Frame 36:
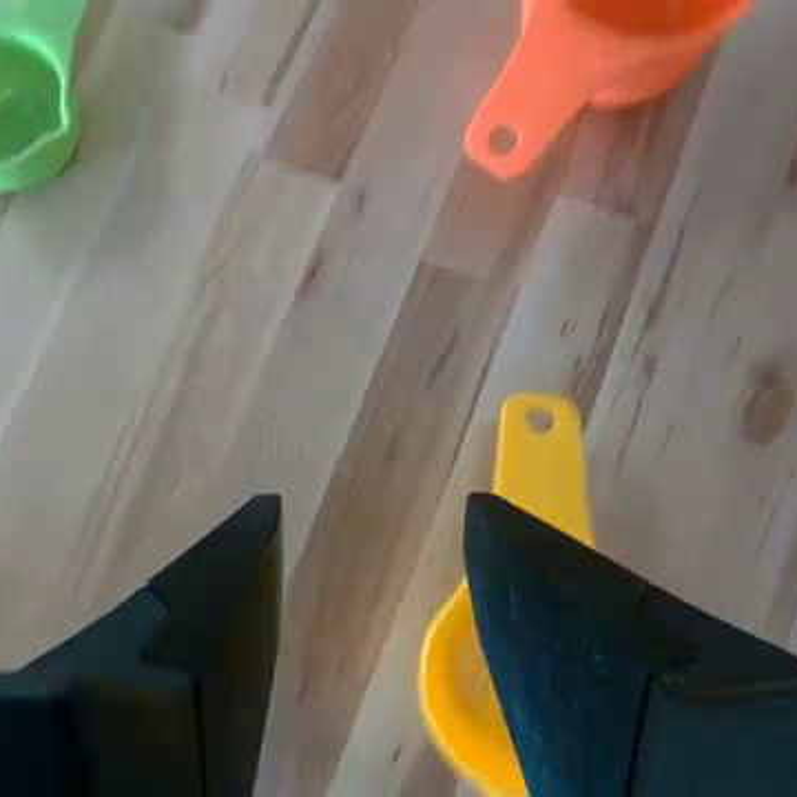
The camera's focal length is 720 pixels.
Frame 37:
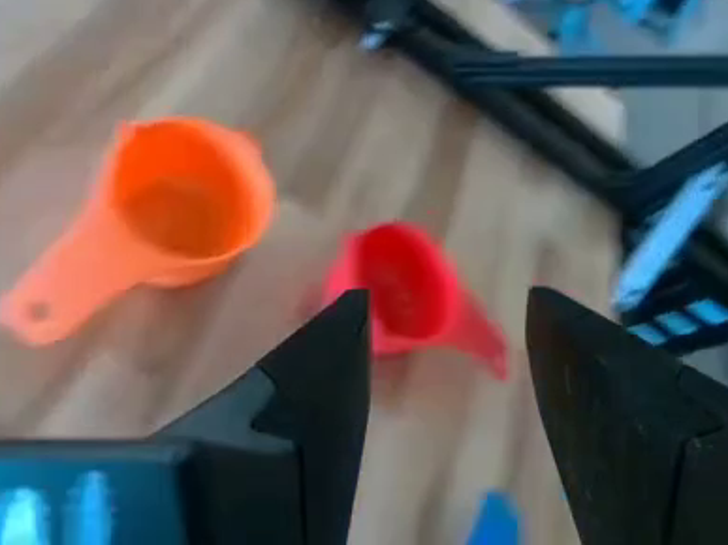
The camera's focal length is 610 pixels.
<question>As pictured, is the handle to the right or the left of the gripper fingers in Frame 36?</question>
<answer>Right.</answer>
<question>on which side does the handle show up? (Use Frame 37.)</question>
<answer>Left.</answer>
